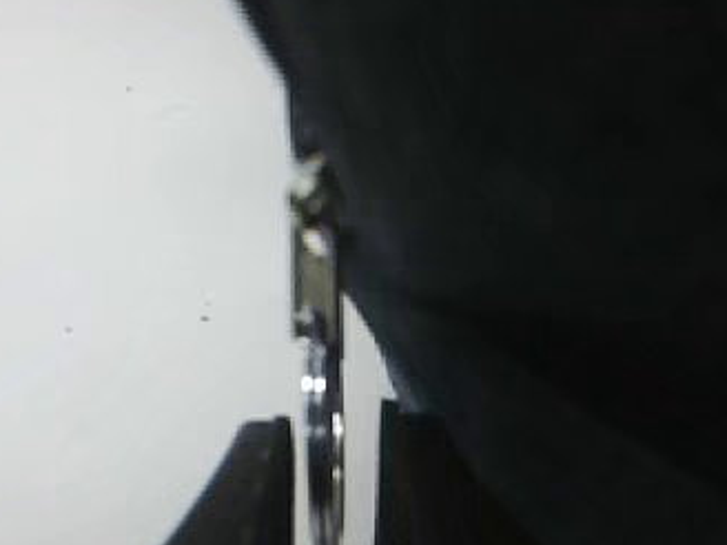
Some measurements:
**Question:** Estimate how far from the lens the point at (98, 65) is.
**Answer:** 24.4 cm

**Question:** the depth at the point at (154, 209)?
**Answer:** 21.5 cm

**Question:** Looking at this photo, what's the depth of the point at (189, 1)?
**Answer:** 25.4 cm

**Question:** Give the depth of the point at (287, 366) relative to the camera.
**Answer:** 19.0 cm

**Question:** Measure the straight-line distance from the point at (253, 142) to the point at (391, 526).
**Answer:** 13.2 cm

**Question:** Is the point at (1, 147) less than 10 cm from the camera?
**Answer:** no

